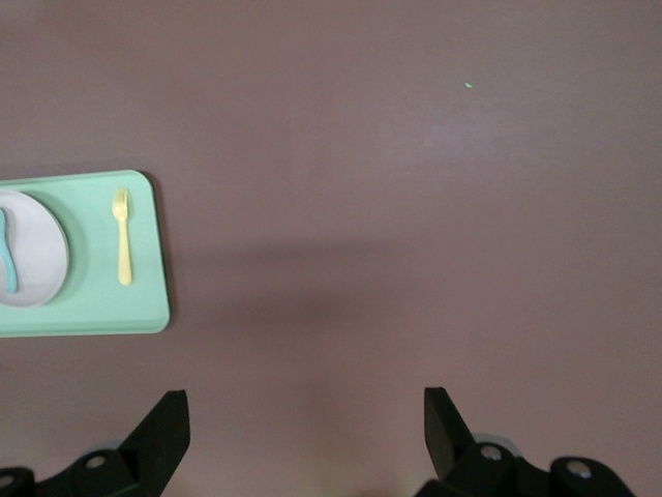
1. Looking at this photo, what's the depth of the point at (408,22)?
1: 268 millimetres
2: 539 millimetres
2: 539 millimetres
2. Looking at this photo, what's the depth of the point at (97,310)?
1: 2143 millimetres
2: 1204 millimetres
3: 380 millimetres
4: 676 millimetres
4: 676 millimetres
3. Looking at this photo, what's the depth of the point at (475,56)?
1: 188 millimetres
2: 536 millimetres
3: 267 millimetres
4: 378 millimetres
2: 536 millimetres
